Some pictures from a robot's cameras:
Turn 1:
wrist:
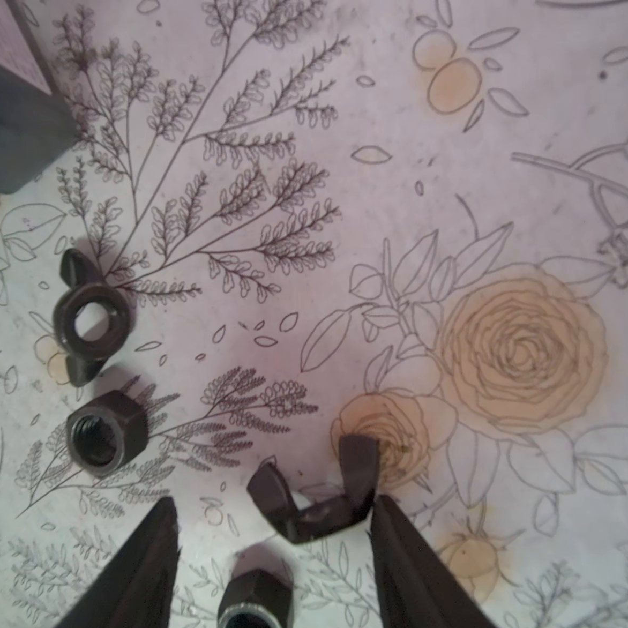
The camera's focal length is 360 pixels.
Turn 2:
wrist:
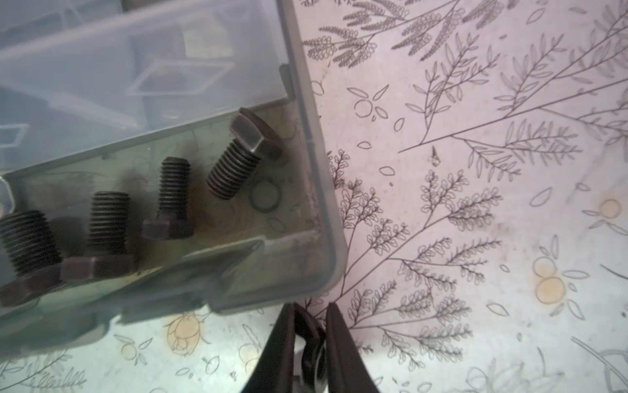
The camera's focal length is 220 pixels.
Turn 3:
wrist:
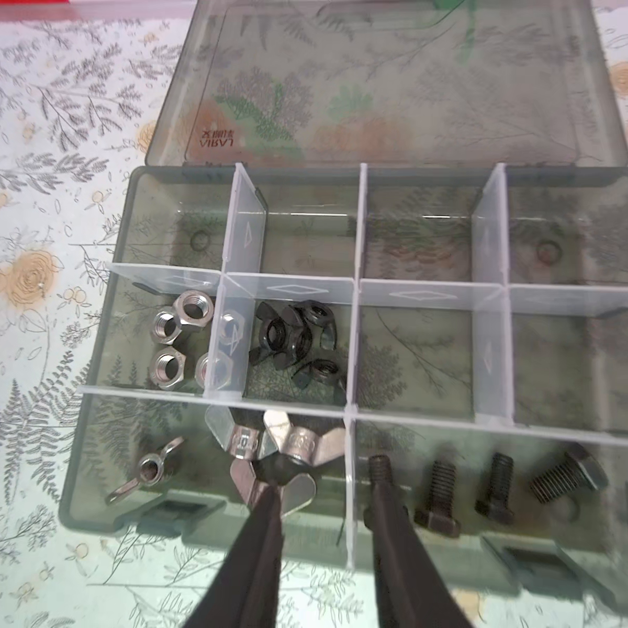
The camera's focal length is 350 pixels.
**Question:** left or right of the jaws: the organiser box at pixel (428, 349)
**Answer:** Right.

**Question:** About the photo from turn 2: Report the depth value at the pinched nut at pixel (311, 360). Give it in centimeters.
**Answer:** It's roughly 8.9 centimetres from the lens.

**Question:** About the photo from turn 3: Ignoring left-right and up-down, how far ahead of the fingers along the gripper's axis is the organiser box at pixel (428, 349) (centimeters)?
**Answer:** Around 12.7 centimetres forward.

